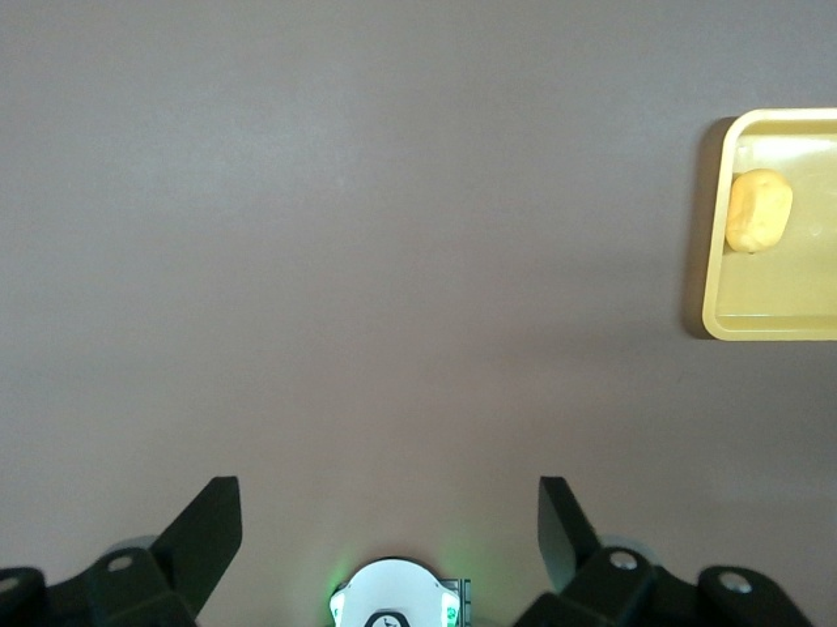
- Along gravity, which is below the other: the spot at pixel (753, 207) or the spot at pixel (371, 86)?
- the spot at pixel (371, 86)
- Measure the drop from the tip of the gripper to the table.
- ~0.476 metres
